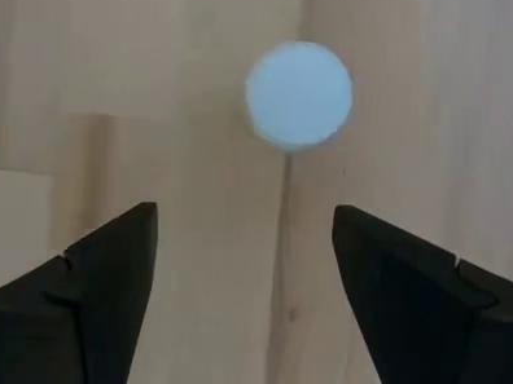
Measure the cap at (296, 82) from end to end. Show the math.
Physical size: about 2.8 cm
Edge pixels: (287, 41), (310, 146)
Apparent size = sqrt((310 - 287)^2 + (146 - 41)^2) = 107 px
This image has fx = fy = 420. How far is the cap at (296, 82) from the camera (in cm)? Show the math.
Distance from the camera = focal length * physical size / apparent size = 420 * 2.8 / 107 = 11.0 cm
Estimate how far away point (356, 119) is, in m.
0.17
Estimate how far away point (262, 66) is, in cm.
11.0
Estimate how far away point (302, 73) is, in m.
0.11
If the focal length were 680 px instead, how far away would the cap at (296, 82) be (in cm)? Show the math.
Distance from the camera = focal length * physical size / apparent size = 680 * 2.8 / 107 = 17.8 cm
